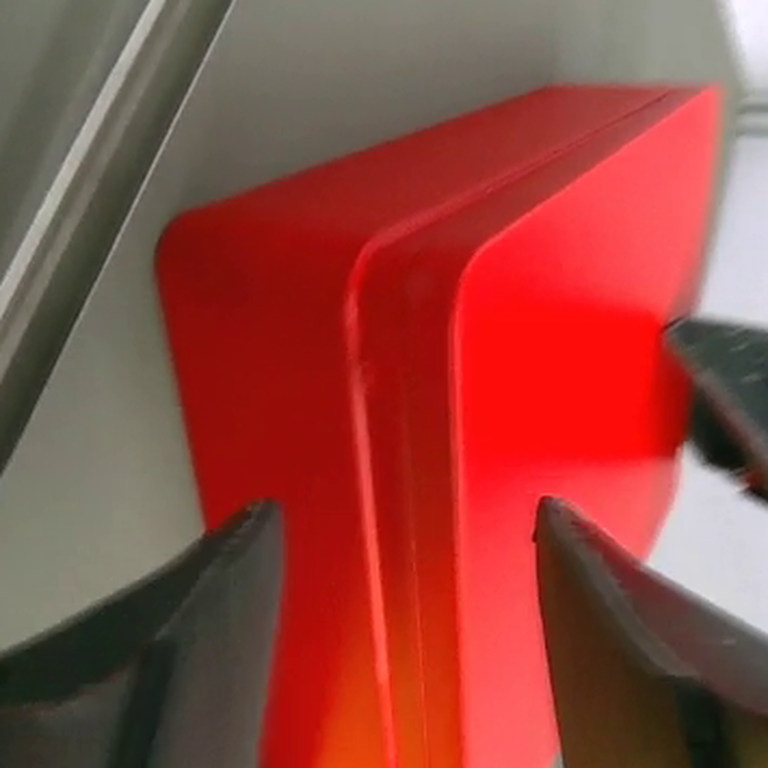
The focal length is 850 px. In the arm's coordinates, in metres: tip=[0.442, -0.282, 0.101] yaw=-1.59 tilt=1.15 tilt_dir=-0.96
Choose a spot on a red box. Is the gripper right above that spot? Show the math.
Red box: pixel (416, 325)
Where the gripper would land: (88, 442)
Gap right in the image ≈ 0.020 m
Gap up in the image ≈ 0.030 m
Image right, in the arm's axes = (cos(yaw), sin(yaw)) = (cos(-1.59), sin(-1.59)) = (-0.019, -1.000)
Image up, in the arm's axes = (-sin(yaw), cos(yaw)) = (1.000, -0.019)
Move = gap right · image right + gap up · image up = 0.020 · (-0.019, -1.000) + 0.030 · (1.000, -0.019) = (0.030, -0.021) m
Goal = tip + move = (0.442, -0.282) + (0.030, -0.021) = (0.472, -0.303) m
Length of the move = √(0.030² + (-0.021)²) = 0.037 m
Lined up (within 0.02 m)? 0.037 ≥ 0.02, so no
